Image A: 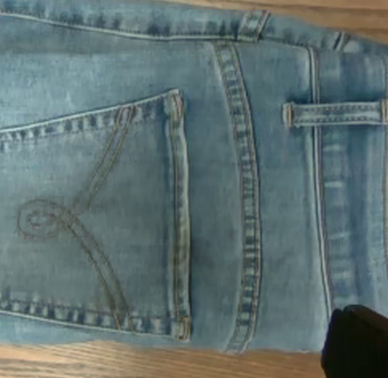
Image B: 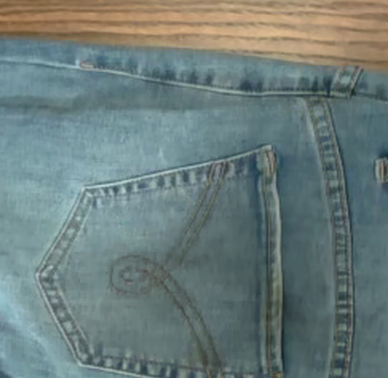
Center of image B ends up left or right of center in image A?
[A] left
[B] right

A

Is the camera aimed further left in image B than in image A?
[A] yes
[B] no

A

